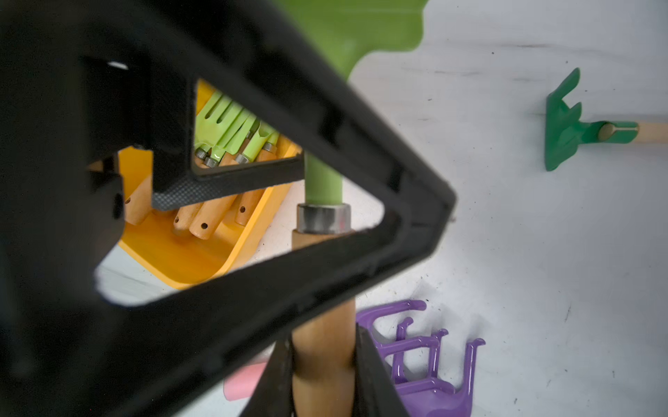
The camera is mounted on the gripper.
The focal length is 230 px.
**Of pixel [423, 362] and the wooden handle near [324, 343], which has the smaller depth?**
The wooden handle near [324, 343].

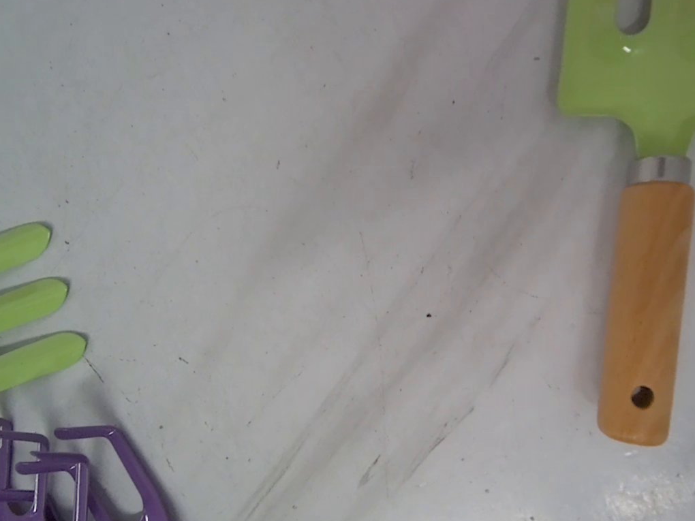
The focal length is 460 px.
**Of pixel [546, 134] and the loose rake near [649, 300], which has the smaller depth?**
The loose rake near [649, 300].

